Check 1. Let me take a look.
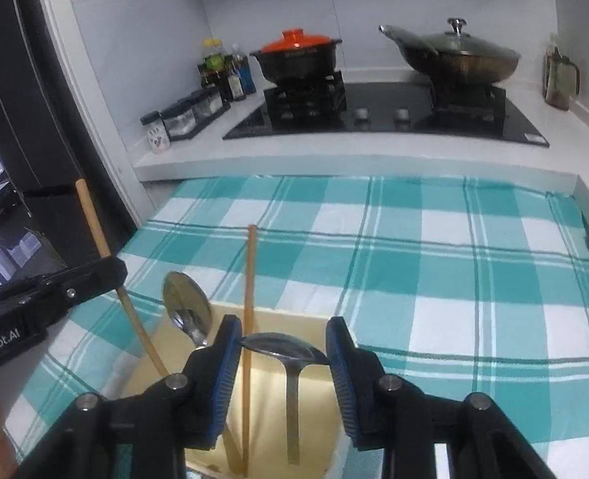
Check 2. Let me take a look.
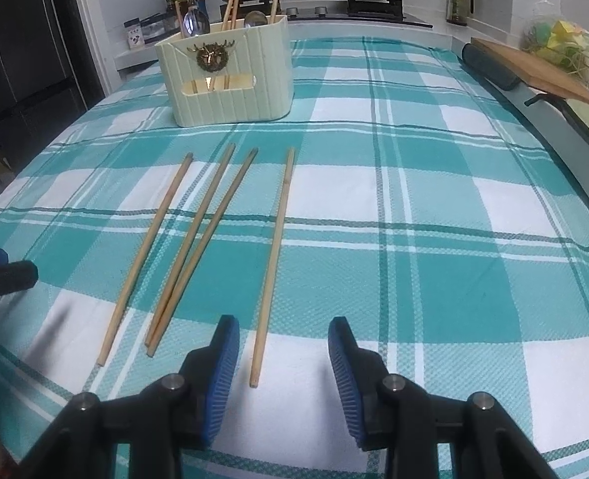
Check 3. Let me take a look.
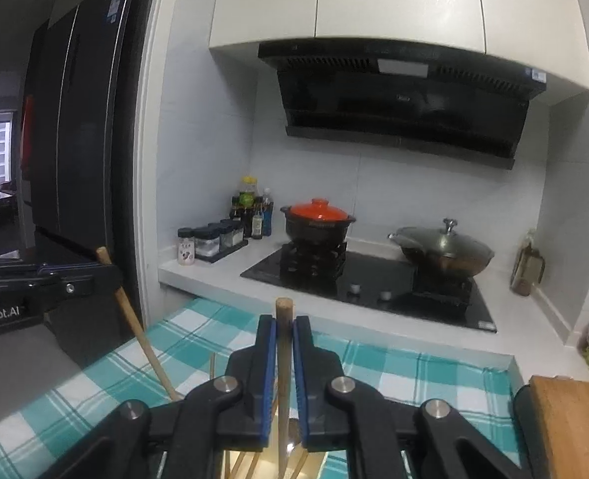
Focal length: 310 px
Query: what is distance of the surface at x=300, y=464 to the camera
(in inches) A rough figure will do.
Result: 12
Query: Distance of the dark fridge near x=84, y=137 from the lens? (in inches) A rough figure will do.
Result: 33
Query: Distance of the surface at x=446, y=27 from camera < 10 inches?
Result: no
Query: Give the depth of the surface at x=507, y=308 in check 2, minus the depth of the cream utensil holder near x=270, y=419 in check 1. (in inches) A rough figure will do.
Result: -4
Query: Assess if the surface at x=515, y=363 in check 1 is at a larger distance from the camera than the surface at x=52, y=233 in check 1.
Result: no
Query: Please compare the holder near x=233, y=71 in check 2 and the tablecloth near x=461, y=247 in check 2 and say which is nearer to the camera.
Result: tablecloth
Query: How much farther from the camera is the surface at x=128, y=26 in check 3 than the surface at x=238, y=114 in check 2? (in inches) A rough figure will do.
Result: 11
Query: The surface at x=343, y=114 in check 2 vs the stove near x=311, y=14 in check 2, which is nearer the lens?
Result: surface at x=343, y=114 in check 2
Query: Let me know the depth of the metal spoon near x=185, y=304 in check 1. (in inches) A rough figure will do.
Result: 9
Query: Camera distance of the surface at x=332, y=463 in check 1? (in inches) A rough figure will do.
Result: 5
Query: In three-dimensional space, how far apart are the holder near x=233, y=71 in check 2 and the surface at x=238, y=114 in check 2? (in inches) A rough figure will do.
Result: 2
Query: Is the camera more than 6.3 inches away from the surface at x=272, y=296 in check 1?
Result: yes
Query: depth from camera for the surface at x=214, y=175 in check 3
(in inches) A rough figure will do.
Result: 43
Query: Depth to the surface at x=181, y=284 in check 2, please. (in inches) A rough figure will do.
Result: 8
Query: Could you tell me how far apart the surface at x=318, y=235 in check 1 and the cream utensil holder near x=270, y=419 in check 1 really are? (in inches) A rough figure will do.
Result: 11
